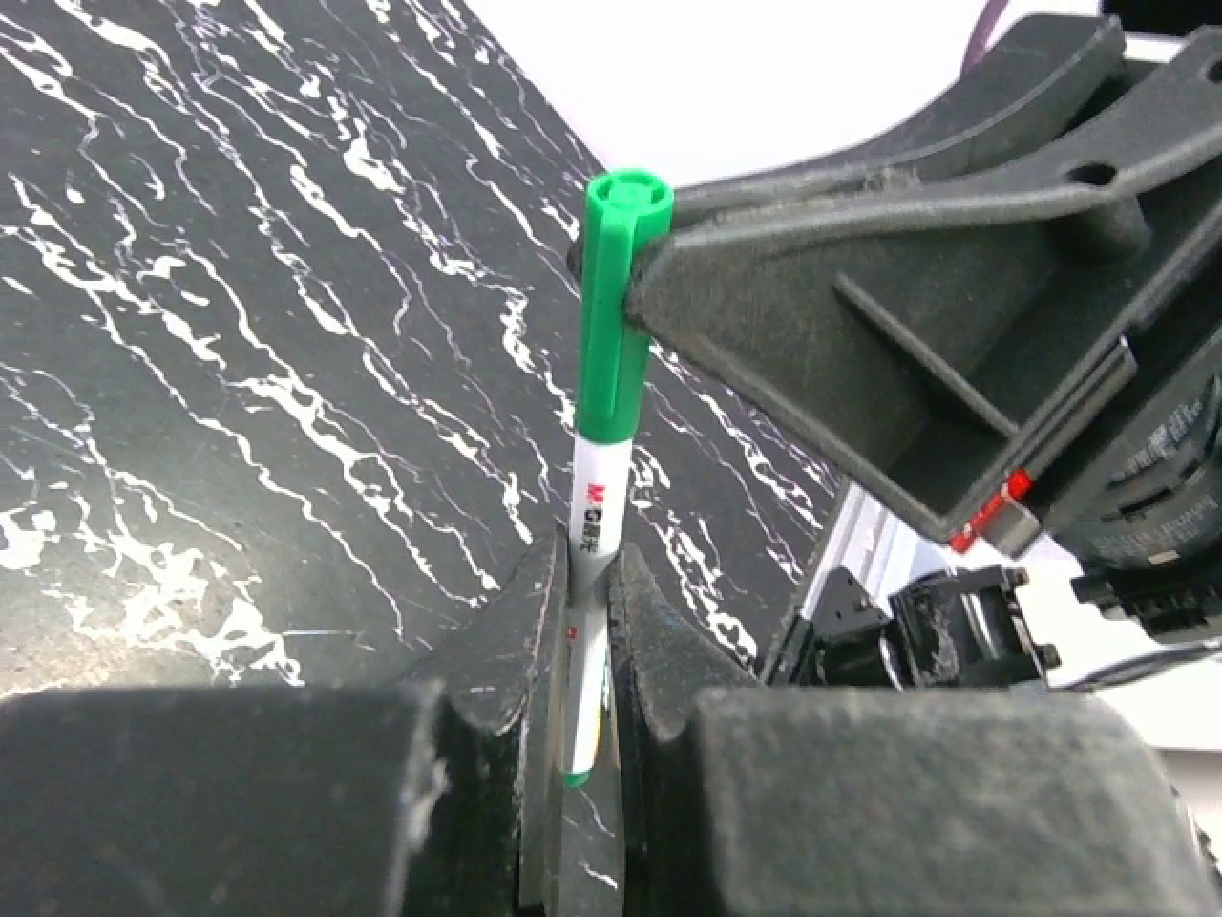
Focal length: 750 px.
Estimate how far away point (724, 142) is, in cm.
64.4
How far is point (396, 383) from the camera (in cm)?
41.2
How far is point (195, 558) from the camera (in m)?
0.308
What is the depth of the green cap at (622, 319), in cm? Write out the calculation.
Actual size ≈ 4.2 cm
Edge pixels: (615, 441), (632, 170)
Size in pixels = sqrt((632 - 615)^2 + (441 - 170)^2) = 272 px
Distance = focal length * actual size / size in pixels = 750 * 4.2 / 272 = 11.6 cm
